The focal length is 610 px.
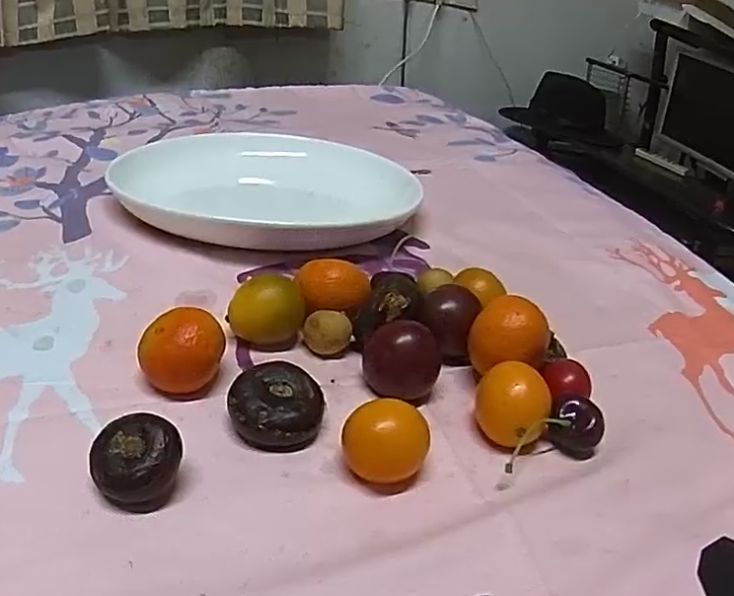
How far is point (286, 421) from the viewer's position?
0.251 metres

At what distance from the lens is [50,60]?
44.32 inches

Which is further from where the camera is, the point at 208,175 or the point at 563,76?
the point at 563,76

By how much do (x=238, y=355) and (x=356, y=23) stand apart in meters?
1.280

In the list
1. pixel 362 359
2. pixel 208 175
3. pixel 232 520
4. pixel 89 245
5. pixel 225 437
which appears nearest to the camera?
pixel 232 520

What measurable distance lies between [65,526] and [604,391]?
29.1 cm

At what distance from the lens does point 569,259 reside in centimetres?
49.6

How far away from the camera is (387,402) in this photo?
9.78 inches

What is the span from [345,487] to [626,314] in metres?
0.283

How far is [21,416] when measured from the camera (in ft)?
0.808

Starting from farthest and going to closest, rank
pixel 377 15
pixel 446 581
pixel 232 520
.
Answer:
pixel 377 15, pixel 232 520, pixel 446 581

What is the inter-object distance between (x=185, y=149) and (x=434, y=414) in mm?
388

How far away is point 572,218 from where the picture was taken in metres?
0.581

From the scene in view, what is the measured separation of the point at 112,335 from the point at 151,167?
0.825 feet

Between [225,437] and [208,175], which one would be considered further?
[208,175]

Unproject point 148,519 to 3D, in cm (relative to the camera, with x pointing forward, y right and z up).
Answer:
(20.8, -8.2, -8.4)

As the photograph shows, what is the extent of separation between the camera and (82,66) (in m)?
1.165

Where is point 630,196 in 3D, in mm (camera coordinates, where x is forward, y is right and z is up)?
(1261, 596, 247)

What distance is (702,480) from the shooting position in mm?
272

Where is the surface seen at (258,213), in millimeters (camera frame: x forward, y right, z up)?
(478, -83, 68)

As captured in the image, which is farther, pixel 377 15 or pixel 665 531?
pixel 377 15

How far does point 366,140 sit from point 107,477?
23.51 inches

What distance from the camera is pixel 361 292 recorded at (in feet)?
1.108
